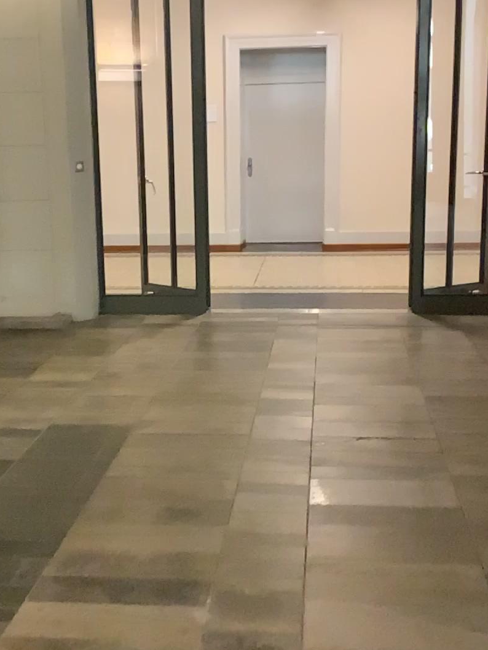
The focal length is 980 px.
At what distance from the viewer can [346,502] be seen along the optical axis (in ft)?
12.9

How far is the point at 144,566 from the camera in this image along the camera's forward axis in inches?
134

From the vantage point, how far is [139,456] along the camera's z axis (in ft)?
14.8

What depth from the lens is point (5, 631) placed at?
2.97 meters

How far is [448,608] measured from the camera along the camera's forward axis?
10.1 ft

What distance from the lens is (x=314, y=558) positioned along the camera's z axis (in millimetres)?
3446
